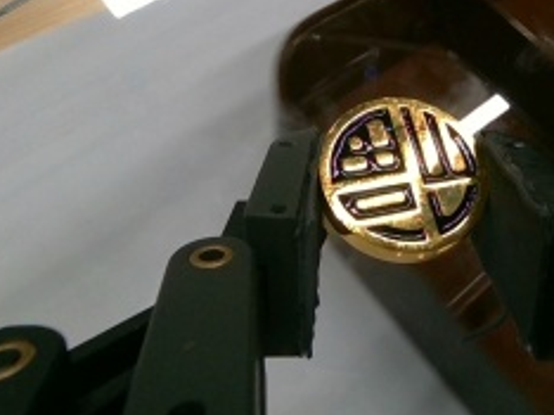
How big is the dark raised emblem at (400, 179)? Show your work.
Real size ≈ 2.9 cm
Edges: (321, 164), (476, 195)
Size in the image = sqrt((476 - 321)^2 + (195 - 164)^2) = 158 px
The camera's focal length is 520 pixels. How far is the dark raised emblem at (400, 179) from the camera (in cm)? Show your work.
Depth = focal length * real size / size in the image = 520 * 2.9 / 158 = 9.5 cm
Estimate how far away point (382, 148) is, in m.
0.099
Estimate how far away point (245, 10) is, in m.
0.303
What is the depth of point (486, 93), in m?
0.282
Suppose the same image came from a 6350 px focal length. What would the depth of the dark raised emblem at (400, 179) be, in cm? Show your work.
Depth = focal length * real size / size in the image = 6350 * 2.9 / 158 = 116.6 cm
